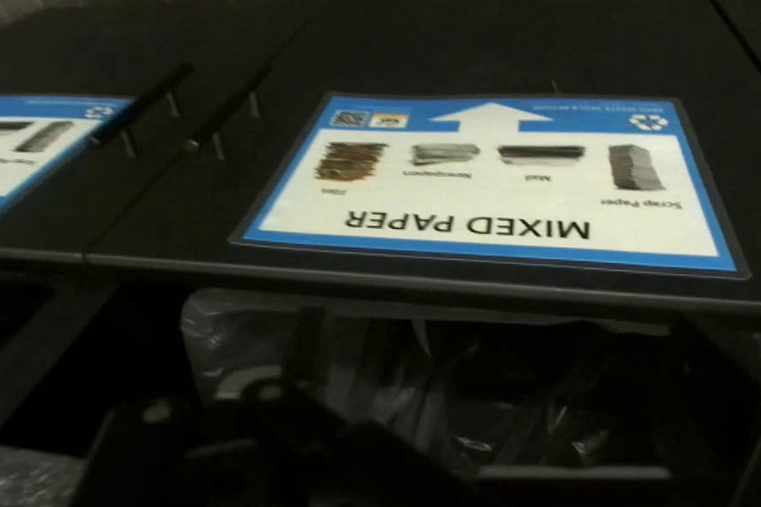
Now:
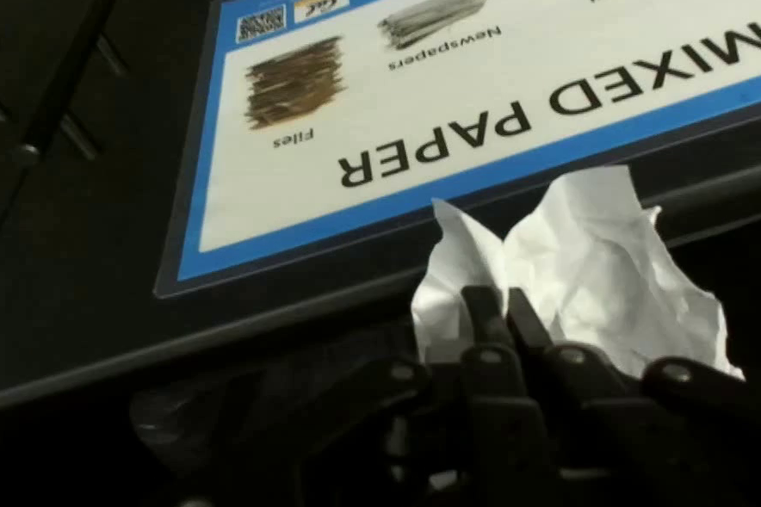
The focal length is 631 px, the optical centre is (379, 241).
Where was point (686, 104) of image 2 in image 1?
[527, 247]
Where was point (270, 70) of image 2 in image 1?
[340, 148]
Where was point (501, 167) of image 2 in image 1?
[424, 244]
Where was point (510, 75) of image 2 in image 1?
[459, 201]
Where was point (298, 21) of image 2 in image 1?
[370, 125]
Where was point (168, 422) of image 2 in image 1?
[204, 321]
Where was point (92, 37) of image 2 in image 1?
[249, 93]
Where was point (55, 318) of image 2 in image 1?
[172, 234]
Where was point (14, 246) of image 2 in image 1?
[161, 190]
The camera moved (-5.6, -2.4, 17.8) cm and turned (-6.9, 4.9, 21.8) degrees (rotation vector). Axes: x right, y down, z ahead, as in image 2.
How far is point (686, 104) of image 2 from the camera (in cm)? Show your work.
Match in image 1: (527, 247)
Lens distortion: small
Without the rotation = (527, 247) rotated by (6.9, -4.9, -21.8) degrees = (451, 128)
Shift in x = 451 - 686 = -235 px
Pixels from centre = 451 - 379 = 72 px
Depth = (focal length * move right - pixels from centre * move ahead) / shift = (631 * (-5.6) - 72 * 17.8) / (-235) = (-3533.6 - 1281.6) / (-235) = -4815.2 / (-235) = 20.5 cm
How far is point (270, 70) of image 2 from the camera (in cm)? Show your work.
Match in image 1: (340, 148)
Lens distortion: small
Without the rotation = (340, 148) rotated by (6.9, -4.9, -21.8) degrees = (237, 101)
Shift in x = 237 - 270 = -33 px
Pixels from centre = 237 - 379 = -142 px
Depth = (focal length * move right - pixels from centre * move ahead) / shift = (631 * (-5.6) - (-142) * 17.8) / (-33) = (-3533.6 - (-2527.6)) / (-33) = -1006 / (-33) = 30.5 cm
